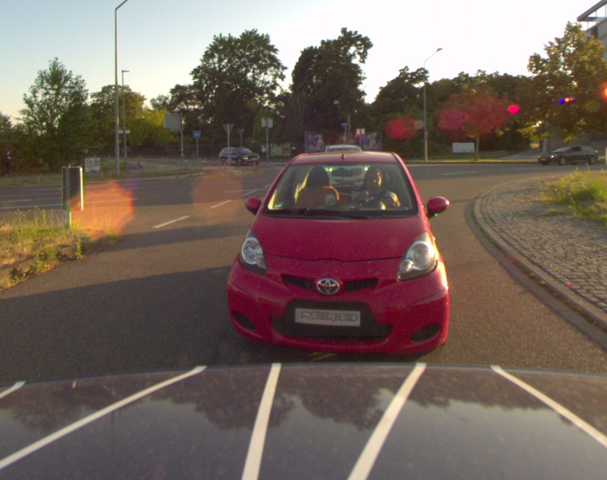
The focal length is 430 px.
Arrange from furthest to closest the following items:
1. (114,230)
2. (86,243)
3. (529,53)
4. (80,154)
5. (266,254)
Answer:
1. (529,53)
2. (80,154)
3. (114,230)
4. (86,243)
5. (266,254)

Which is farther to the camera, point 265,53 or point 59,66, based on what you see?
point 265,53

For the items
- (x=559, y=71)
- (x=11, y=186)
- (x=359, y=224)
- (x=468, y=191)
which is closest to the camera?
(x=359, y=224)

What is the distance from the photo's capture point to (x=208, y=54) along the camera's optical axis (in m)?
63.0

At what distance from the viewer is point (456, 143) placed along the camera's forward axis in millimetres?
64569

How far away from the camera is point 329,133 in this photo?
165 feet

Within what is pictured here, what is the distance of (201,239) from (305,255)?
499cm

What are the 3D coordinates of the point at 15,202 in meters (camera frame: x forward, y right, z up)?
(14.01, -9.84, 1.22)

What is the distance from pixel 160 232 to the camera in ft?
28.2

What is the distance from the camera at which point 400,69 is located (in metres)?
72.8

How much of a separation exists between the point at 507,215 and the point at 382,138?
162 feet

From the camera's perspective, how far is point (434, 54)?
122 ft

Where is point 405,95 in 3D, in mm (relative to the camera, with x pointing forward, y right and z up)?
(66849, 16381, 23156)

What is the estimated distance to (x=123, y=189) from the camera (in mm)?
17836

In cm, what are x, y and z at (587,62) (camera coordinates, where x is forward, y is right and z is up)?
(3769, 2543, 1590)

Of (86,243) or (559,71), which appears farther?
(559,71)

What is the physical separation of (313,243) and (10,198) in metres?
16.3

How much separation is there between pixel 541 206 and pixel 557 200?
1070mm

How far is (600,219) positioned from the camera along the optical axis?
26.5ft

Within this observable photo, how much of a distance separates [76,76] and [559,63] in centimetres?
4318

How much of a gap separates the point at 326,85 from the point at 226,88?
22640 millimetres

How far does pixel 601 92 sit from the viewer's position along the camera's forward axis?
119 ft

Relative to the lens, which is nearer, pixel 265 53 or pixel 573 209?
pixel 573 209
